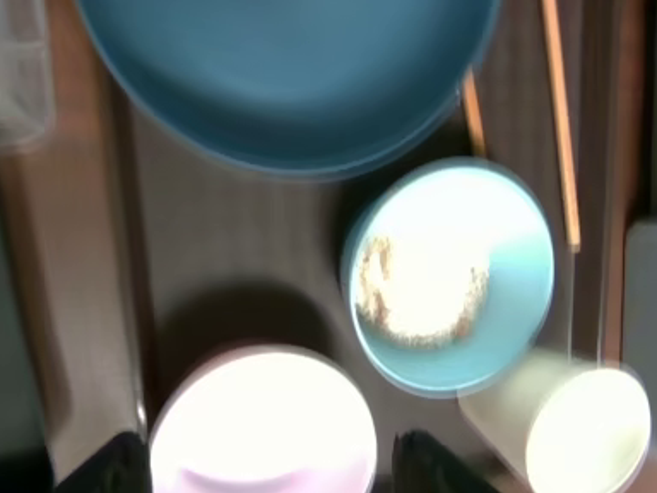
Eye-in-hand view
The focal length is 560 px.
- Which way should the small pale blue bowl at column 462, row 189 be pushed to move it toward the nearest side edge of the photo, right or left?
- right
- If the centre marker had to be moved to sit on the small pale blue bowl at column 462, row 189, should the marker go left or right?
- right
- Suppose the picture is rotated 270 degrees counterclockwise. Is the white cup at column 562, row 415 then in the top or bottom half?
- bottom
